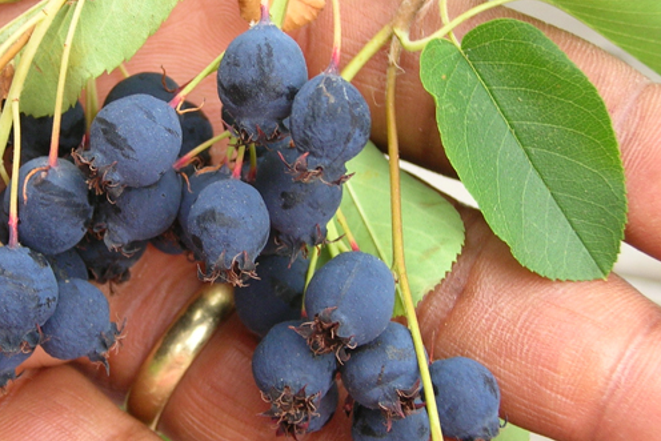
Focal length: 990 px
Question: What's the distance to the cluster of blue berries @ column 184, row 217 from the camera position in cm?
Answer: about 13.2cm

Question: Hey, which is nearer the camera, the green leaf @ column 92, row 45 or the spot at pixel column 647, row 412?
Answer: the green leaf @ column 92, row 45

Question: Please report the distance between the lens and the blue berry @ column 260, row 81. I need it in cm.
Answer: about 11.9cm

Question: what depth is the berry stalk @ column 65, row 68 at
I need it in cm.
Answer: about 12.7cm

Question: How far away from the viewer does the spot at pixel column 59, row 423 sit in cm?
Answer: about 17.5cm

